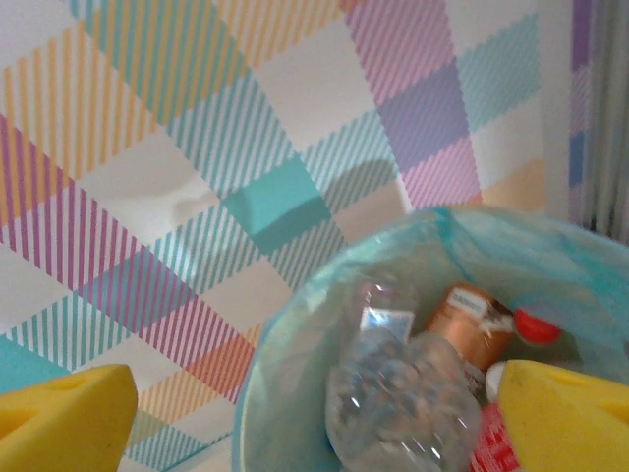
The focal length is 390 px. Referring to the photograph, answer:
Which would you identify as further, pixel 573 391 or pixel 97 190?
pixel 97 190

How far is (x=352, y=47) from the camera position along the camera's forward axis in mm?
331

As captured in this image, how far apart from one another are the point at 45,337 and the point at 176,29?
33.9 centimetres

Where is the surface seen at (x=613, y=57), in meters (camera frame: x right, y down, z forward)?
(0.314, -0.186, 0.396)

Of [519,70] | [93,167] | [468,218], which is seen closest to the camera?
[468,218]

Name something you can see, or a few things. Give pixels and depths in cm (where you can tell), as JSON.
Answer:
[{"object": "bin", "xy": [535, 261], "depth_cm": 25.6}, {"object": "plastic bottles", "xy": [403, 398]}]

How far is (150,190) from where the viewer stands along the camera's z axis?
348 millimetres

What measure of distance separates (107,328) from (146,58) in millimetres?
289

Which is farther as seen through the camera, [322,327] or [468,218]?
[322,327]

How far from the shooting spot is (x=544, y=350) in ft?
0.92

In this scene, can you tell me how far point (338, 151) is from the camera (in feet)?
1.26

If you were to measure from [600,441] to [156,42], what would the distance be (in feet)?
1.08

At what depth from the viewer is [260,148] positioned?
1.177 ft

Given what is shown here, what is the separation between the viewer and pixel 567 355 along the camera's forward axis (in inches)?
10.13

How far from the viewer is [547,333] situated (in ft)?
0.86

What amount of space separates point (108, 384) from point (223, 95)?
284 mm

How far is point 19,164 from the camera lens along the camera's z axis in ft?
1.00

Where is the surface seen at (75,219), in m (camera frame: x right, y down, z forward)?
(-0.210, -0.016, 0.343)
